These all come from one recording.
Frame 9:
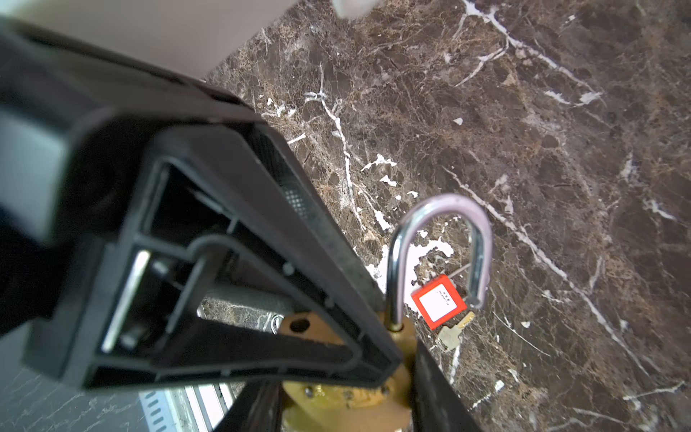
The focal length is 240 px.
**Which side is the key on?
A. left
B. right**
B.

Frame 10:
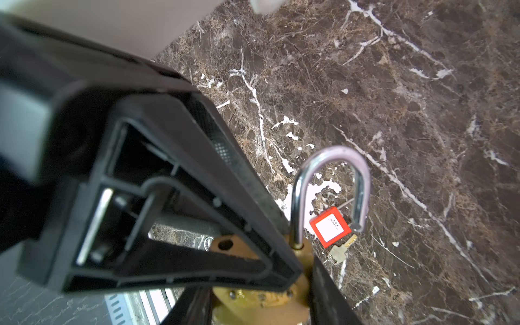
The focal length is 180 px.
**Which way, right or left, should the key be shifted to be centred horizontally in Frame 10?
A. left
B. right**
A.

